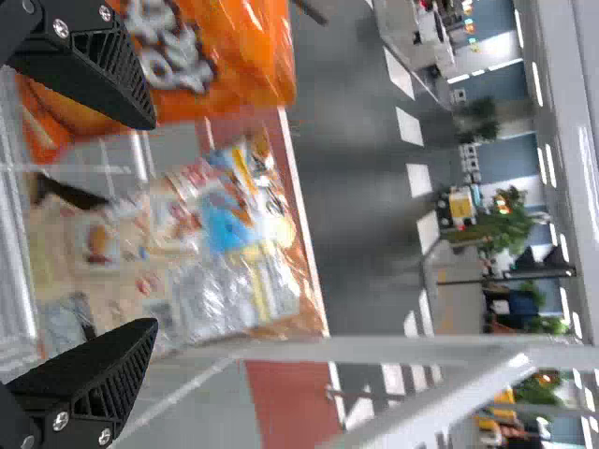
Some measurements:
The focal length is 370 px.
> Which is more close to camera, the point at 95,330 or the point at 327,346?
That would be the point at 95,330.
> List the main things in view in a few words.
Gripper fingers, snack-like packages, metal rack, plants, floor, ceiling lights.
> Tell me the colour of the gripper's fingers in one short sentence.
The gripper's fingers are black.
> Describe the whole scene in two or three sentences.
The view is turned on its side, with two gripper fingers reaching in from the left towards shiny packages on a metal wire rack. Beyond them is a large indoor space with a grey floor marked with pale rectangles. Green plants, furniture and bright strip lights are visible in the blurry background.
